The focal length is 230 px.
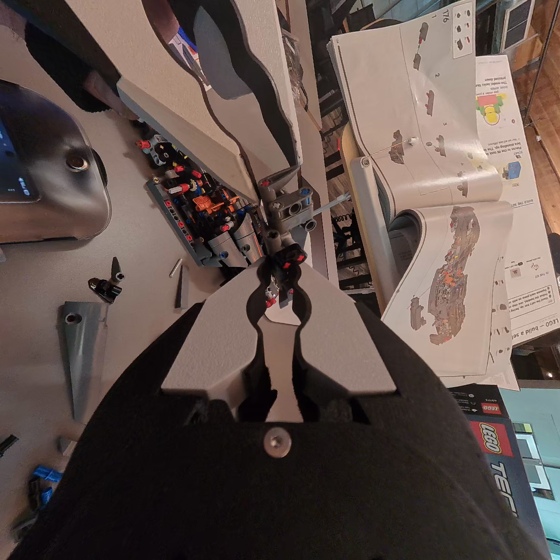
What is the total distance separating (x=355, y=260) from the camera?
2109mm

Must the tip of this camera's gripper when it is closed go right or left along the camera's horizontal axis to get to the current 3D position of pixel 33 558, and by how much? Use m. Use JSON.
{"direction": "left", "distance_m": 0.041}

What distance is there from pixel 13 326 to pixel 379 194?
361mm

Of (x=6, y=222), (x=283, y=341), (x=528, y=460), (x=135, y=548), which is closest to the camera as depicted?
(x=135, y=548)

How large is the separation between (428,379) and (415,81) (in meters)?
0.417

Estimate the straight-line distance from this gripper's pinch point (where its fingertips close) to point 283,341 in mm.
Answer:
250

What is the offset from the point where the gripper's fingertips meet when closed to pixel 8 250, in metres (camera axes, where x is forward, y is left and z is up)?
(0.002, 0.179, 0.004)

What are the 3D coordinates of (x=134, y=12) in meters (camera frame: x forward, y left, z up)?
(0.075, 0.046, 0.086)

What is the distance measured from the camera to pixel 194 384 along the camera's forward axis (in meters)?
0.064

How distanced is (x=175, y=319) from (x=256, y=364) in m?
0.194

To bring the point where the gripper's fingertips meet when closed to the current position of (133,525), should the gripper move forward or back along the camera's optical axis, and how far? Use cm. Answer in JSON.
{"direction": "back", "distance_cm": 11.4}

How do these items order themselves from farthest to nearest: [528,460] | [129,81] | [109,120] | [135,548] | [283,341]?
1. [528,460]
2. [283,341]
3. [109,120]
4. [129,81]
5. [135,548]

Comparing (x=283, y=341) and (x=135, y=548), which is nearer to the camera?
(x=135, y=548)

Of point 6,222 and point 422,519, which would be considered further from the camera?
point 6,222

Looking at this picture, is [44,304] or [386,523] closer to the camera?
[386,523]

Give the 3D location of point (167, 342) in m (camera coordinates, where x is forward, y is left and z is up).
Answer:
(0.077, 0.037, -0.020)

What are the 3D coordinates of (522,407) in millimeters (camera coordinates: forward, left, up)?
(4620, -4769, -2498)

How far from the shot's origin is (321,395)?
2.76 inches

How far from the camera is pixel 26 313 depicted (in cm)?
15.5

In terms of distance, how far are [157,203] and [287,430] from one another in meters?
0.263

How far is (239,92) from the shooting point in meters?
0.124

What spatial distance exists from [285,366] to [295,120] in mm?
330

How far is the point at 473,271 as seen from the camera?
326 millimetres

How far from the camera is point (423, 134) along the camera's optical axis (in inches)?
12.86

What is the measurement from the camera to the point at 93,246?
0.194m

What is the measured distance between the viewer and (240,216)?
273mm

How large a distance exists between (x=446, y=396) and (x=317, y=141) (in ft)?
2.668
